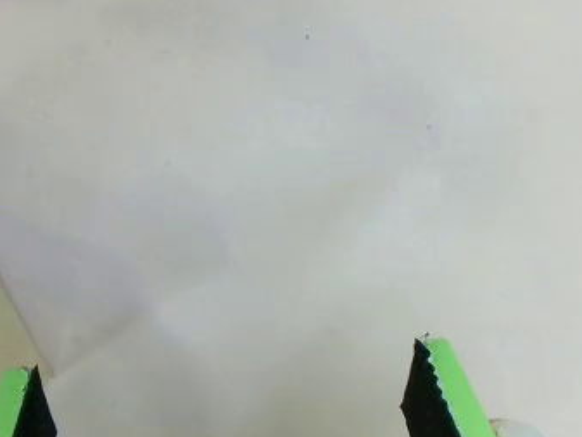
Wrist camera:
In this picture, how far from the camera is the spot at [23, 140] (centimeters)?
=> Roughly 23.9 cm.
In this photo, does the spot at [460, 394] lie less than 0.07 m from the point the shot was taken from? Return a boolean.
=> False
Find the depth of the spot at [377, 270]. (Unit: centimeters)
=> Roughly 23.9 cm.
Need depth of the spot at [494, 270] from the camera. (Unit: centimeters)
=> Roughly 24.0 cm.
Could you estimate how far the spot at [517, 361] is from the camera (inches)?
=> Roughly 9.4 in.
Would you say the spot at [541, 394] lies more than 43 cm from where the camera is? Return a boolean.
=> False
